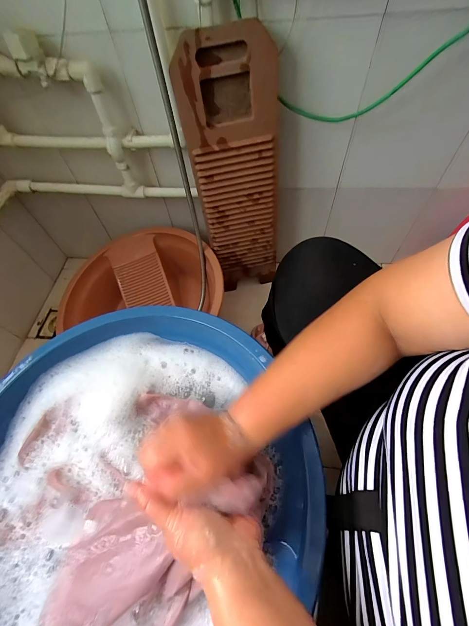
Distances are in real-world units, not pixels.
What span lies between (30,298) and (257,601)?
107.9 cm

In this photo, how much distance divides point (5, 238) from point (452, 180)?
1278 millimetres

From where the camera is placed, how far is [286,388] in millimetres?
281

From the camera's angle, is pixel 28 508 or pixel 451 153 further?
pixel 451 153

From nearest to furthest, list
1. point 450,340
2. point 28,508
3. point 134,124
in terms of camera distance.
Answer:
point 450,340 < point 28,508 < point 134,124

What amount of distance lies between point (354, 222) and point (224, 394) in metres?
0.725

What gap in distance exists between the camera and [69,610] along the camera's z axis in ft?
0.985

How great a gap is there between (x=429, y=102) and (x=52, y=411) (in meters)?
0.867

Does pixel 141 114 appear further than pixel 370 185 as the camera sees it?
No

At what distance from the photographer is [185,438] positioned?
10.04 inches

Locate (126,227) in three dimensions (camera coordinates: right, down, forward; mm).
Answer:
(-377, -298, 963)

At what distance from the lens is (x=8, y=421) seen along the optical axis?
0.433 meters

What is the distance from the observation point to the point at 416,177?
27.06 inches

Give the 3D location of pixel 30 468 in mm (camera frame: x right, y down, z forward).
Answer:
(-297, 225, 402)

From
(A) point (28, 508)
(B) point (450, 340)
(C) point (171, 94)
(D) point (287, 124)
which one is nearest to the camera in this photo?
(B) point (450, 340)

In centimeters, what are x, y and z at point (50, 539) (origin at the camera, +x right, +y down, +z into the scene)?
(-24.0, 29.5, 36.0)

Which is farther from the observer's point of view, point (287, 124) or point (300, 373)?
point (287, 124)

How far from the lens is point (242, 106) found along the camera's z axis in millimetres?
561

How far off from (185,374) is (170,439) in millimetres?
221

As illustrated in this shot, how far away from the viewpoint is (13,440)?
424 mm

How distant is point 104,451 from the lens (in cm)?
40.3

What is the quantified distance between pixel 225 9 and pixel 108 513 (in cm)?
78.6

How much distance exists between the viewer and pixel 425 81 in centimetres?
48.5
